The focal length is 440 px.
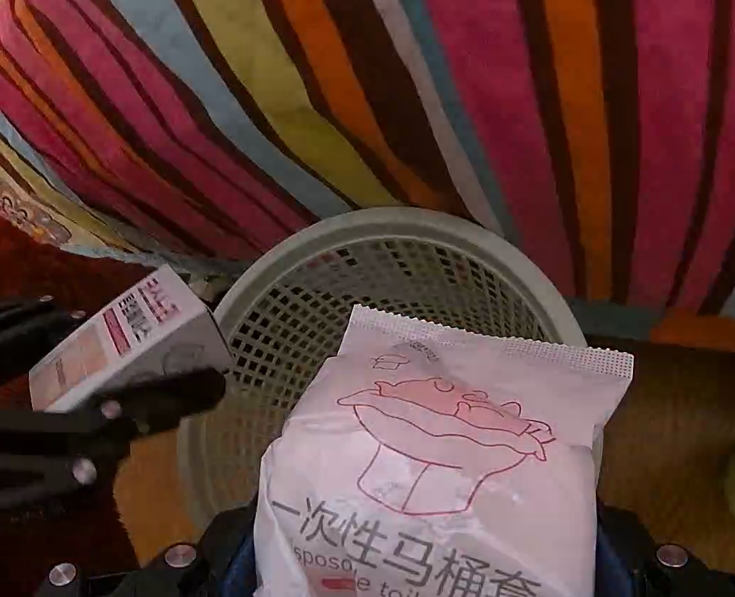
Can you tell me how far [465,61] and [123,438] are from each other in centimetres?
18.0

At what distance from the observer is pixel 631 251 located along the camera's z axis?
228mm

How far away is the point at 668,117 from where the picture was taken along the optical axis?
0.464ft

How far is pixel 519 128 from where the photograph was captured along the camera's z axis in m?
0.18

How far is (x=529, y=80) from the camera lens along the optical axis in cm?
15.8

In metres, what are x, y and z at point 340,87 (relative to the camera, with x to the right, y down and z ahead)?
(-0.015, -0.103, 0.195)

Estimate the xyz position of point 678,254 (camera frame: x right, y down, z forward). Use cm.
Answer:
(18.1, -3.3, 21.1)

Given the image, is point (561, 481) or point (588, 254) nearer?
point (561, 481)

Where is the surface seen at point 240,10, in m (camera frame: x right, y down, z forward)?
(-0.062, -0.135, 0.165)

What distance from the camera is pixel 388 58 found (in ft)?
0.57

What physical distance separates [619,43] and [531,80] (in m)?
0.04

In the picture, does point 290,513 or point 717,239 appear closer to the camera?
point 290,513

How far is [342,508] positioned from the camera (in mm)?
72

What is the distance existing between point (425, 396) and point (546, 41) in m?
0.14

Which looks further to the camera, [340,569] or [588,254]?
[588,254]

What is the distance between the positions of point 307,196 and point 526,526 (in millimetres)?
256

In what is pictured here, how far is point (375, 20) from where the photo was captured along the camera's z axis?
15.6 centimetres

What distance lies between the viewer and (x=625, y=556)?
6.2cm

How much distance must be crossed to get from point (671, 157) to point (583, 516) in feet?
0.56

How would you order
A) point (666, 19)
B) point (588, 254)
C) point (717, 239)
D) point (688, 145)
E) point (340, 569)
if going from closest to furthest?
point (340, 569)
point (666, 19)
point (688, 145)
point (717, 239)
point (588, 254)

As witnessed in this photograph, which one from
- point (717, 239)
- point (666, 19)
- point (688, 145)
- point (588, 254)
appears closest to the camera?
point (666, 19)

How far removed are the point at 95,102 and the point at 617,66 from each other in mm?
306

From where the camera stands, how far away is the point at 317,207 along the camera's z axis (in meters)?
0.30
